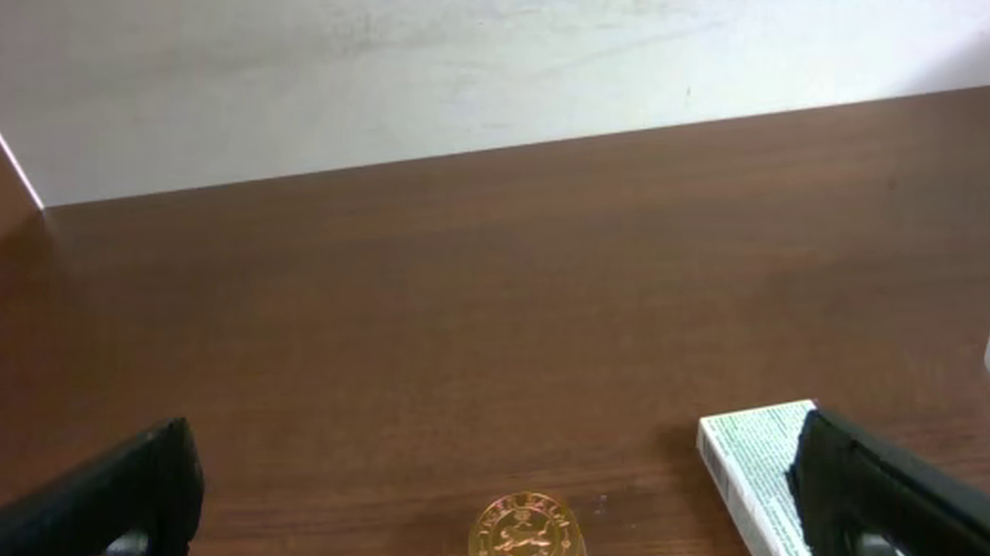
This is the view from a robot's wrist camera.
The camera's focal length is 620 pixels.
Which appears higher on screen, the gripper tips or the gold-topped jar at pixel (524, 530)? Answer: The gripper tips.
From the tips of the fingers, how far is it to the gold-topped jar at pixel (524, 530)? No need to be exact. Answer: Approximately 13 cm.
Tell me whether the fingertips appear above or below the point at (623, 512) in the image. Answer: Above.
